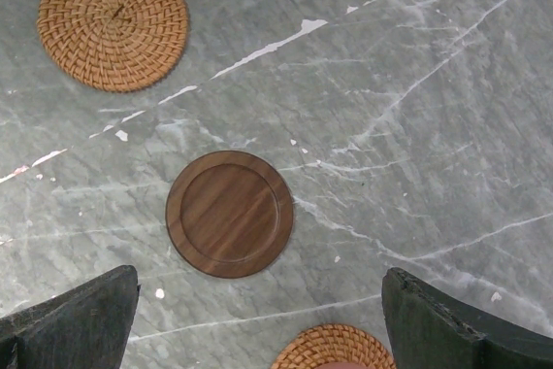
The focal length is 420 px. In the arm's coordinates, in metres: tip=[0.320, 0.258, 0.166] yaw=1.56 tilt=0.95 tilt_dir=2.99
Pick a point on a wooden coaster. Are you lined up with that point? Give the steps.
Wooden coaster: at (229, 210)
Spot straight below the gripper: (228, 264)
Offset right in the image ≈ 0.001 m
Offset up in the image ≈ 0.038 m
Image right, in the arm's axes = (cos(yaw), sin(yaw)) = (cos(1.56), sin(1.56)) = (0.011, 1.000)
Image up, in the arm's axes = (-sin(yaw), cos(yaw)) = (-1.000, 0.011)
Move = offset right * image right + offset up * image up = 0.001 * (0.011, 1.000) + 0.038 * (-1.000, 0.011) = (-0.038, 0.001) m
Target = tip + move = (0.320, 0.258) + (-0.038, 0.001) = (0.282, 0.259) m
Distance to move = sqrt((-0.038)^2 + 0.001^2) = 0.038 m
Lined up (within 0.02 m)? 0.038 >= 0.02, so no
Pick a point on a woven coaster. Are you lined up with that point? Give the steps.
Woven coaster: at (112, 33)
Spot straight below the gripper: (228, 264)
Offset right in the image ≈ -0.082 m
Offset up in the image ≈ 0.158 m
Image right, in the arm's axes = (cos(yaw), sin(yaw)) = (cos(1.56), sin(1.56)) = (0.011, 1.000)
Image up, in the arm's axes = (-sin(yaw), cos(yaw)) = (-1.000, 0.011)
Move = offset right * image right + offset up * image up = -0.082 * (0.011, 1.000) + 0.158 * (-1.000, 0.011) = (-0.159, -0.080) m
Target = tip + move = (0.320, 0.258) + (-0.159, -0.080) = (0.161, 0.178) m
Distance to move = sqrt((-0.159)^2 + (-0.080)^2) = 0.178 m
Lined up (within 0.02 m)? 0.178 >= 0.02, so no
